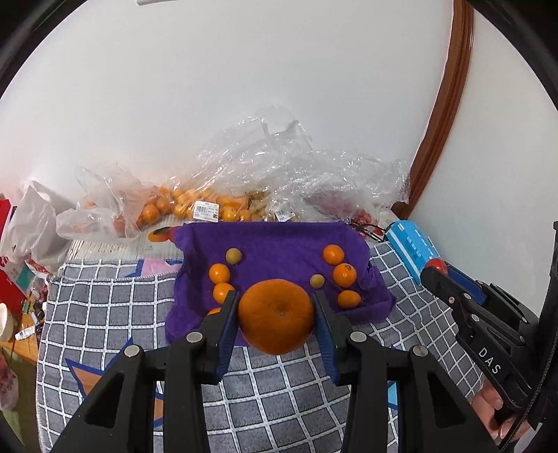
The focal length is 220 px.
the depth at the round orange at pixel 276,310, in millimetres? A rough figure will do. Say it as you would aloud.
ninety-eight millimetres
Let's figure out how wide the round orange at pixel 276,310 is. Use millimetres. A rough figure will do. Say it as you would aloud.
thirty-eight millimetres
Give me the depth of the purple towel. Use millimetres. A rough figure will do. Say it as you would aloud.
four hundred three millimetres
